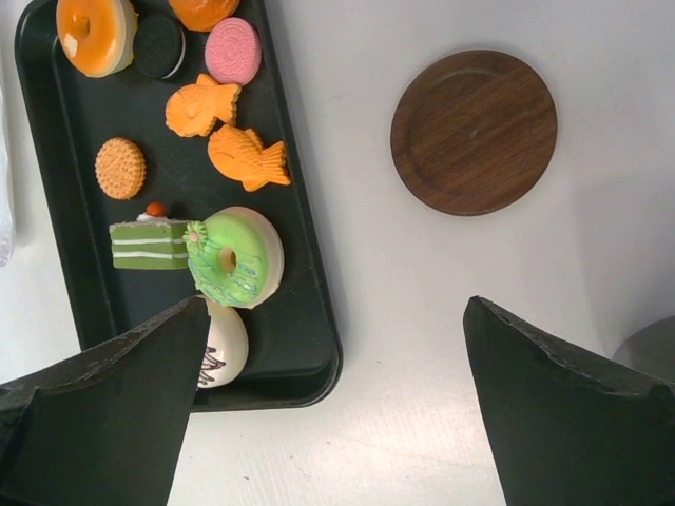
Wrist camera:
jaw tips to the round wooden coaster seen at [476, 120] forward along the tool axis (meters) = 0.129
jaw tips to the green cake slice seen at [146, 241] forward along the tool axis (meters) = 0.130
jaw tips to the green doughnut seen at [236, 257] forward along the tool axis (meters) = 0.102
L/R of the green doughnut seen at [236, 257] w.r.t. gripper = left
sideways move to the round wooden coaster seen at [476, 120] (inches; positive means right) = 2.9
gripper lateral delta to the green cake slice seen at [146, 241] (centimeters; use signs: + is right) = -13.8
